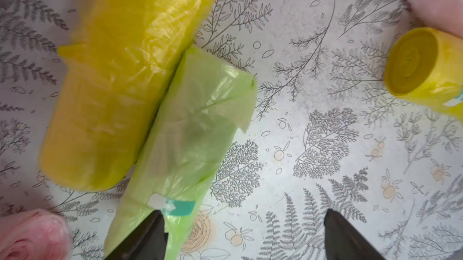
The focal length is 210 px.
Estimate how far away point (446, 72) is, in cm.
14.5
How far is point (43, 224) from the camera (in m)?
0.155
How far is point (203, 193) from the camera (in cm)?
14.0
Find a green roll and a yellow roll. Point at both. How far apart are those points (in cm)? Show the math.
Green roll: at (196, 133), depth ≈ 12.7 cm
Yellow roll: at (132, 62), depth ≈ 11.7 cm
Gap across the image ≈ 5.1 cm
Depth gap = 12.7 − 11.7 = 1.0 cm
Distance = √(gap across the image² + depth gap²) = √(5.1² + 1.0²) = 5.2 cm
